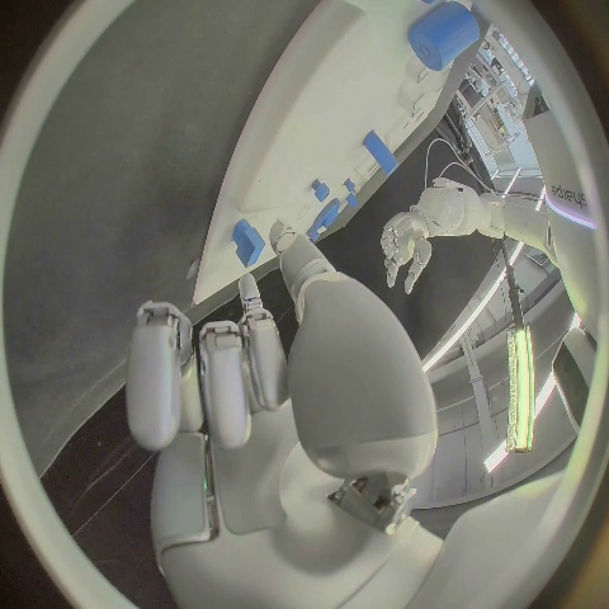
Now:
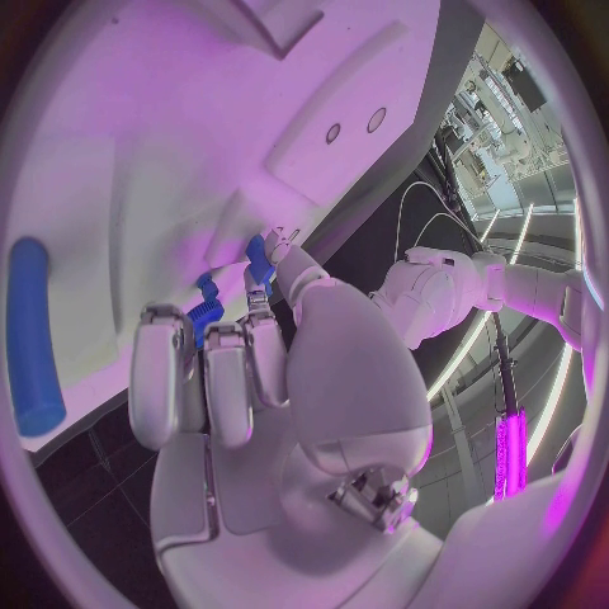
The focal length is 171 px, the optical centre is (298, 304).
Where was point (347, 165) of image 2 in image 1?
[402, 136]
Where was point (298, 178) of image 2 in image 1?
[390, 143]
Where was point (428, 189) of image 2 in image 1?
[446, 145]
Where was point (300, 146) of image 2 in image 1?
[396, 132]
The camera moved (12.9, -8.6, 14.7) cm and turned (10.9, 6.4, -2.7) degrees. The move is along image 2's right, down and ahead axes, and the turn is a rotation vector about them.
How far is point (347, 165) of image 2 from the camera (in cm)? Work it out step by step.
Match in image 1: (402, 136)
Lens distortion: too large to triangulate
Depth ≈ 13.9 cm
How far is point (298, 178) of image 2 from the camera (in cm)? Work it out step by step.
Match in image 1: (390, 143)
Lens distortion: too large to triangulate
Depth ≈ 10.7 cm
